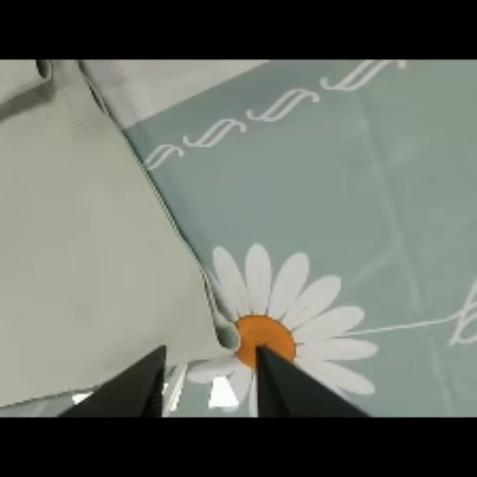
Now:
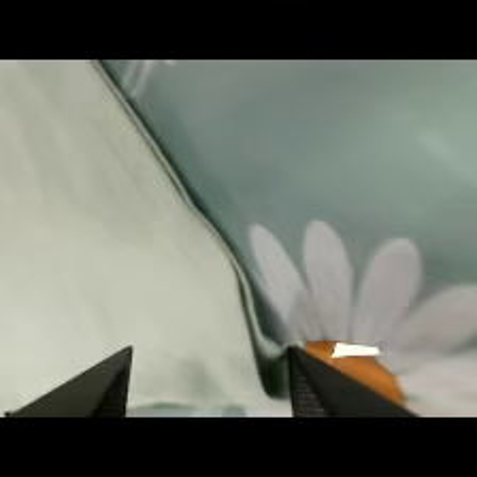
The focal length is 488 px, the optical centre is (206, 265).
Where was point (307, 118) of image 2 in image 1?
[255, 190]
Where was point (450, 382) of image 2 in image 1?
[318, 332]
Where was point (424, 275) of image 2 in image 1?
[307, 273]
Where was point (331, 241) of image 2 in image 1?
[261, 255]
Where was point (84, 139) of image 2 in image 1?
[108, 189]
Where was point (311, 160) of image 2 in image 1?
[255, 211]
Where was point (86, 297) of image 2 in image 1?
[73, 301]
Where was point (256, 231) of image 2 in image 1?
[218, 249]
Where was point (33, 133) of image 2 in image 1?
[66, 182]
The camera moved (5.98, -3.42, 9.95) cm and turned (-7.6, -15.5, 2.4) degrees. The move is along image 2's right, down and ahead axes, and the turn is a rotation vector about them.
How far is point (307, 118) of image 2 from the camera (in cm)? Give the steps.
Match in image 1: (255, 190)
Lens distortion: small
Without the rotation = (255, 190) rotated by (7.6, 15.5, -2.4) degrees = (395, 109)
Shift in x = 395 - 307 = 88 px
Pixels from centre = 395 - 206 = 189 px
Depth = (focal length * move right - pixels from centre * move ahead) / shift = (488 * 5.98 - 189 * 9.95) / 88 = (2918.24 - 1880.55) / 88 = 1037.69 / 88 = 11.8 cm
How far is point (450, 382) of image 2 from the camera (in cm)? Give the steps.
Match in image 1: (318, 332)
Lens distortion: small
Without the rotation = (318, 332) rotated by (7.6, 15.5, -2.4) degrees = (470, 262)
Shift in y = 262 - 382 = -120 px
Pixels from centre = 262 - 265 = -3 px
Depth = (focal length * move down - pixels from centre * move ahead) / shift = (488 * (-3.42) - (-3) * 9.95) / (-120) = (-1668.96 - (-29.85)) / (-120) = -1639.11 / (-120) = 13.7 cm
